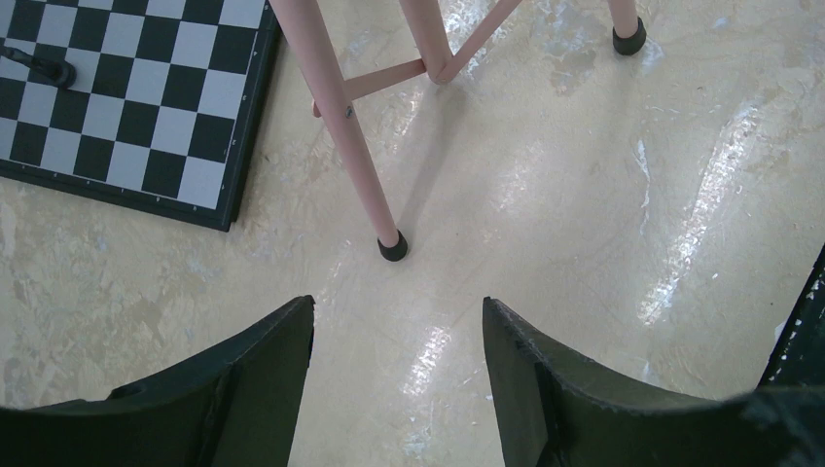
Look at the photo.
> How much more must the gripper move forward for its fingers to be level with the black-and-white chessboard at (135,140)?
That'd be 8.0 inches.
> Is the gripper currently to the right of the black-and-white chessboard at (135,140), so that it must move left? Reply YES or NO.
YES
